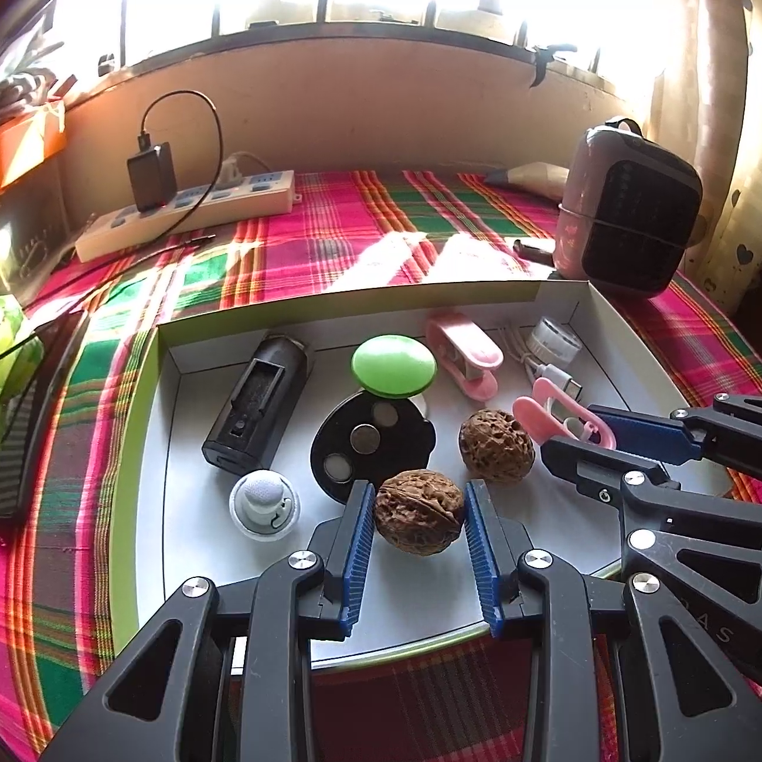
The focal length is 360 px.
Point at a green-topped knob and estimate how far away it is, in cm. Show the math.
Pixel: (394, 367)
Endpoints: (350, 367), (436, 367)
Size in the image = 436 − 350 = 86 px
Real size ≈ 3.3 cm
Depth = focal length × real size / size in the image = 360 × 3.3 / 86 = 13.8 cm
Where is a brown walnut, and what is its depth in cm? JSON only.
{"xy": [419, 512], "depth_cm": 10.5}
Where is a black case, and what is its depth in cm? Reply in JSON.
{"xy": [258, 405], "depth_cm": 13.1}
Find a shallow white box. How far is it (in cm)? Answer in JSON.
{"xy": [149, 446], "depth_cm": 11.6}
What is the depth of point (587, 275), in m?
0.239
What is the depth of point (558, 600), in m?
0.063
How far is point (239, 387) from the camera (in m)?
0.131
